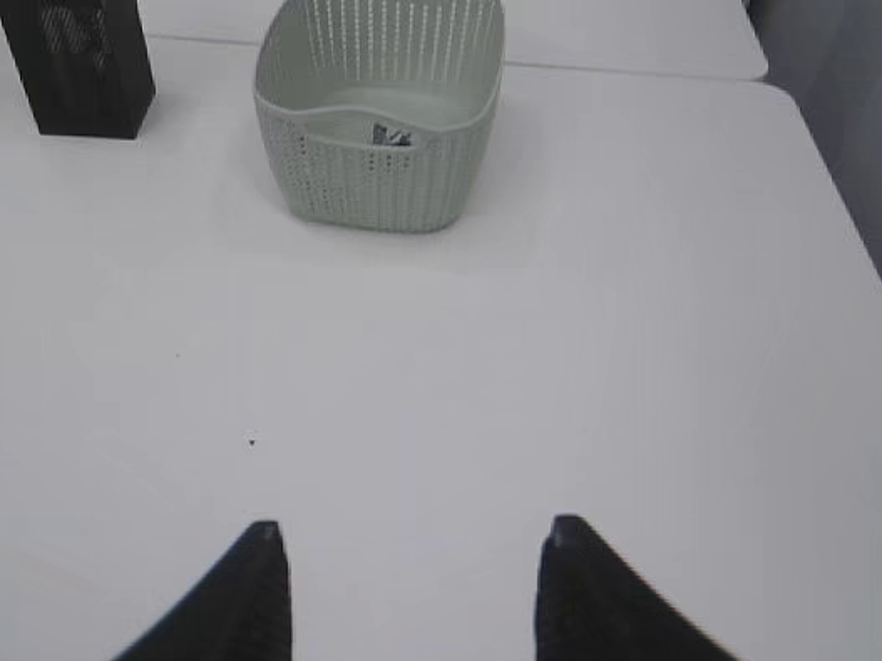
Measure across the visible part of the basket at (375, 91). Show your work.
Physical span ≈ 14.0 cm
Opposite edges: (260, 116), (492, 116)
Span in the image = 492 - 260 = 232 px
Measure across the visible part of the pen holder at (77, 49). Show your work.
Physical span ≈ 9.1 cm
Opposite edges: (19, 69), (149, 69)
Span in the image = 149 - 19 = 130 px
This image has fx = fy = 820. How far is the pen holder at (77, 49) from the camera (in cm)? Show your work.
Depth = focal length · physical span / span in the image = 820 · 9.1 / 130 = 57.4 cm
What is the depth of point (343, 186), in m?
0.522
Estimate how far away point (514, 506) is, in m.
0.423
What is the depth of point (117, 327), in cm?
49.0
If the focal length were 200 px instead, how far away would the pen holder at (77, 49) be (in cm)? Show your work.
Depth = focal length · physical span / span in the image = 200 · 9.1 / 130 = 14.0 cm
